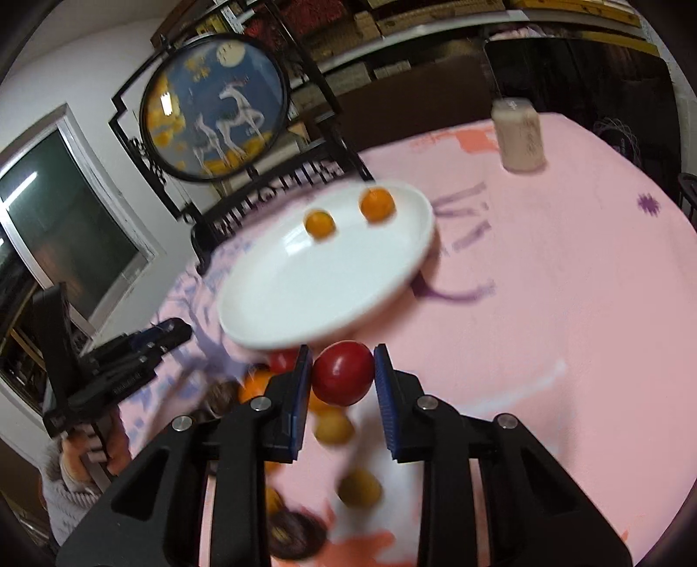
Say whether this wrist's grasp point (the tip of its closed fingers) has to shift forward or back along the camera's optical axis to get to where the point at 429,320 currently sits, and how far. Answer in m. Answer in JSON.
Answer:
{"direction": "forward", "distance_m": 0.068}

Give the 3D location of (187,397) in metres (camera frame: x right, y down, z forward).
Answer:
(-0.180, 0.129, 0.248)

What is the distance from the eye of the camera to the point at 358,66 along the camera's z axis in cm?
85.7

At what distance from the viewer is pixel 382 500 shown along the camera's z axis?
0.118 metres

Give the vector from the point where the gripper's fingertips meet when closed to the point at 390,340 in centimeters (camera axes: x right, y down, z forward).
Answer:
(3.4, 0.6, 7.1)

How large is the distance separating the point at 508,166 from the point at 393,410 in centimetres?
34.5

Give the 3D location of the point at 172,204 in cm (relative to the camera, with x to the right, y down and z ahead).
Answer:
(-37.0, -17.2, 47.2)

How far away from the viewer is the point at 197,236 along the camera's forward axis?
0.502 meters

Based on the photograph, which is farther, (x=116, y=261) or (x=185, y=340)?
(x=116, y=261)

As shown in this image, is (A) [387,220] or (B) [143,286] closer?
(A) [387,220]

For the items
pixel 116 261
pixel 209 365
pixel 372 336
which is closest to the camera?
pixel 372 336

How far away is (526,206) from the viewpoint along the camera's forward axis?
224 mm

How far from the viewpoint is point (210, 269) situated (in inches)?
19.53

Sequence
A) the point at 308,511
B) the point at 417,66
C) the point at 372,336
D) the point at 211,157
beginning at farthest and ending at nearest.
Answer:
the point at 417,66, the point at 211,157, the point at 372,336, the point at 308,511

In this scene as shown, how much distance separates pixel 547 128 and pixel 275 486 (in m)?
0.621

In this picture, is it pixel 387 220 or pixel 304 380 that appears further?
pixel 387 220

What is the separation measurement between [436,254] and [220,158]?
1.402 feet

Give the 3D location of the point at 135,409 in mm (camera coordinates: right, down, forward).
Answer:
(-324, 193, 286)

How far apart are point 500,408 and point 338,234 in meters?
0.270

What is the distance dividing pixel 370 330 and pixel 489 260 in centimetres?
11.8

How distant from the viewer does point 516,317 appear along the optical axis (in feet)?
0.524

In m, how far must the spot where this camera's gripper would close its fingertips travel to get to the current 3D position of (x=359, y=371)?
0.024

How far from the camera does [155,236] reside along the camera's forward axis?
1126 mm

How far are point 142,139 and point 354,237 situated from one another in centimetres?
47.0

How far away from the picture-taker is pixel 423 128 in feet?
3.032

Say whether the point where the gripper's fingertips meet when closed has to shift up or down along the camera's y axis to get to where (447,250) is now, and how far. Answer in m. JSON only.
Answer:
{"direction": "up", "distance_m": 0.069}

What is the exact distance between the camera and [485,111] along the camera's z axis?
2.546ft
